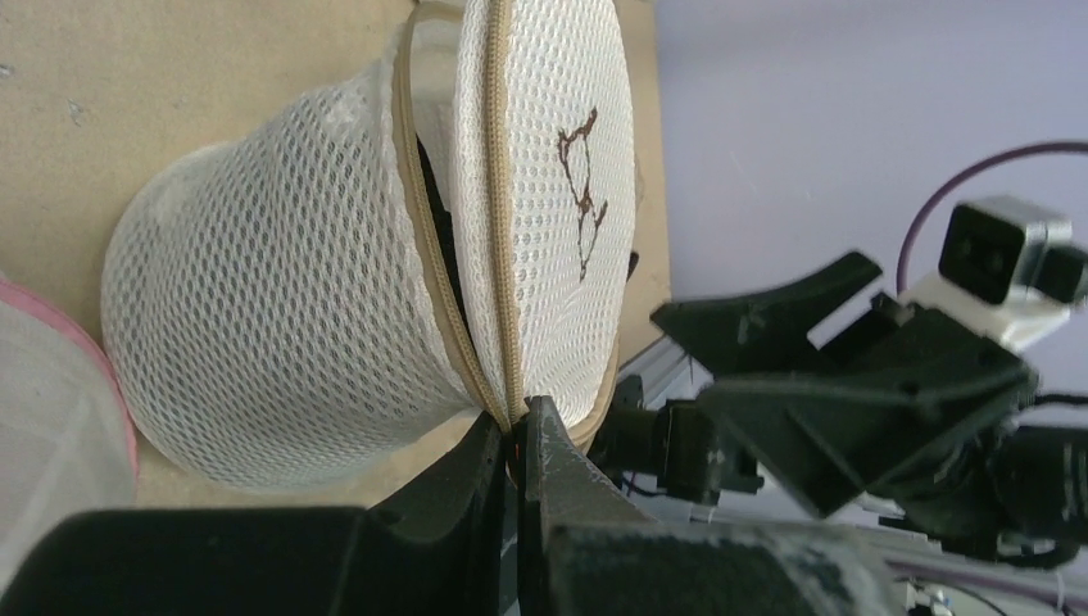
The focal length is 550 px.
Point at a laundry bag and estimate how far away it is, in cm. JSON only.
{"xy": [365, 276], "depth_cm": 13.2}
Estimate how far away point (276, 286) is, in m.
0.143
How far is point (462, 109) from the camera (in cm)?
11.4
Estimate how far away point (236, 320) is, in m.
0.150
